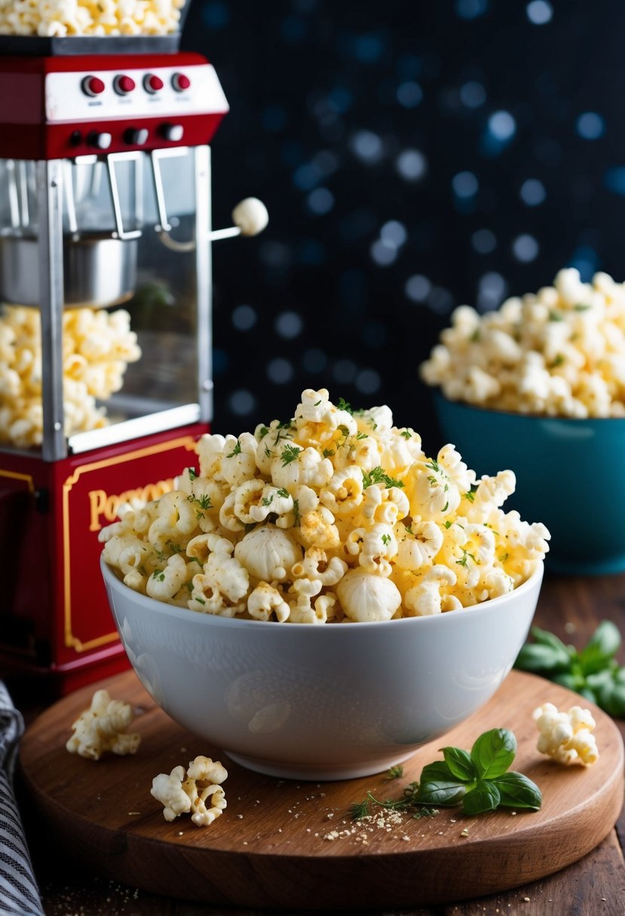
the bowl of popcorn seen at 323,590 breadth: 19.0 cm
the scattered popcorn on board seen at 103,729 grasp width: 3.6 cm
